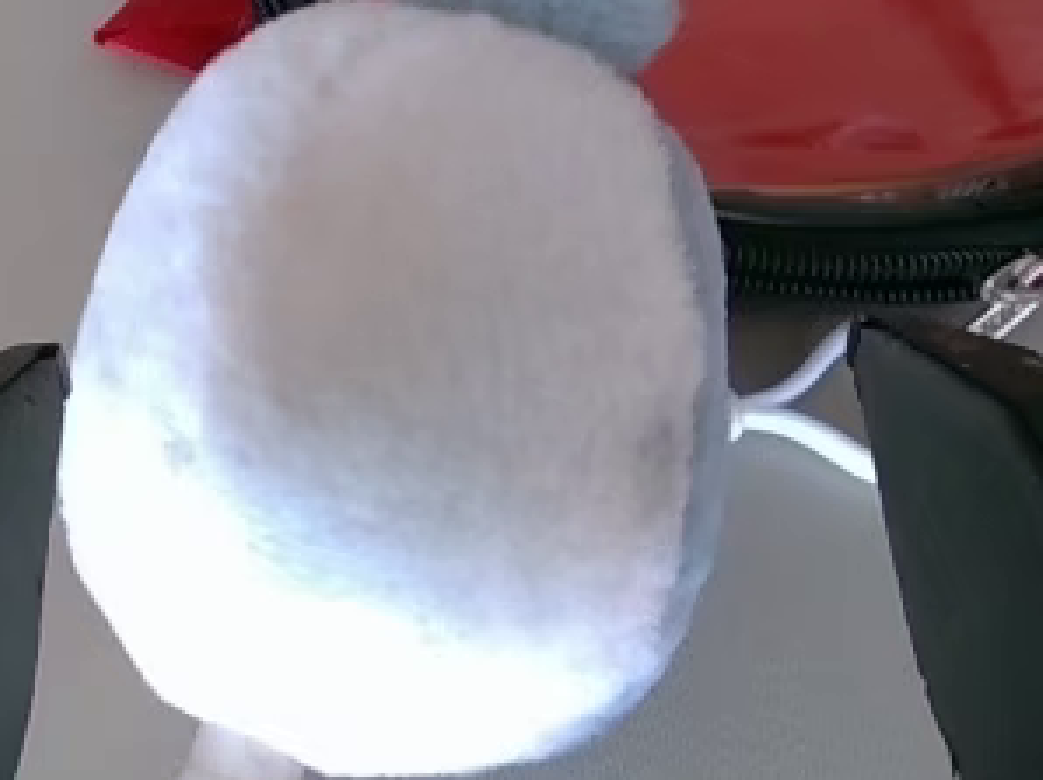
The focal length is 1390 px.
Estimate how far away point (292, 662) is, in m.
0.129
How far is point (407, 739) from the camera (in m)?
0.129
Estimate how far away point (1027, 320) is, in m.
0.224
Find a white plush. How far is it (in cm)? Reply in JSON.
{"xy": [393, 376], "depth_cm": 12.7}
